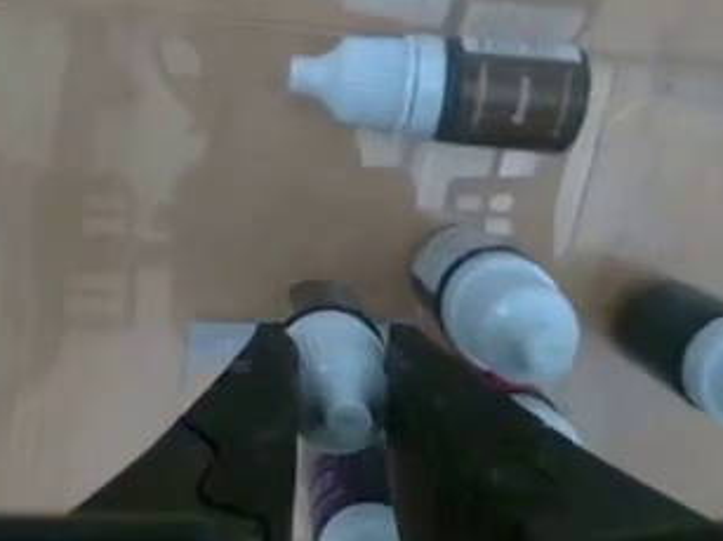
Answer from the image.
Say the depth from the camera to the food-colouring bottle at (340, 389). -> 0.101 metres
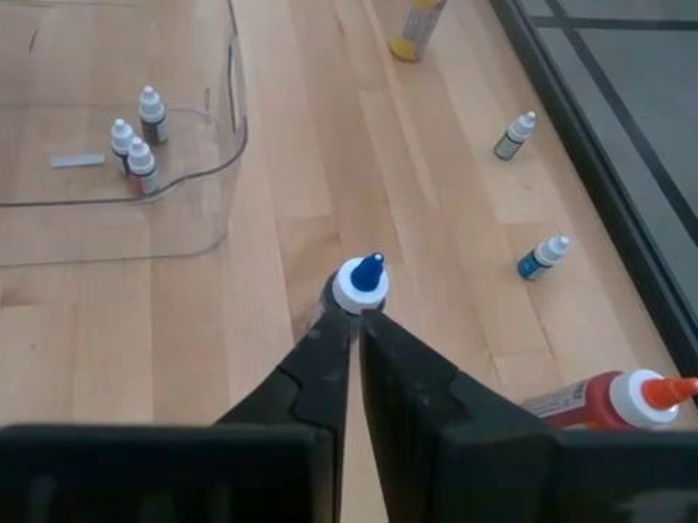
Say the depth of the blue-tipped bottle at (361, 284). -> 0.240 metres
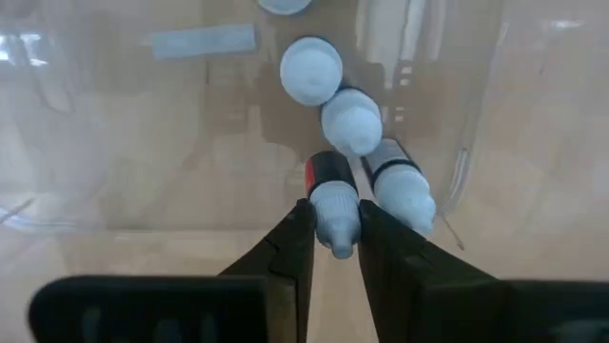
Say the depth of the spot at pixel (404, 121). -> 0.121 metres
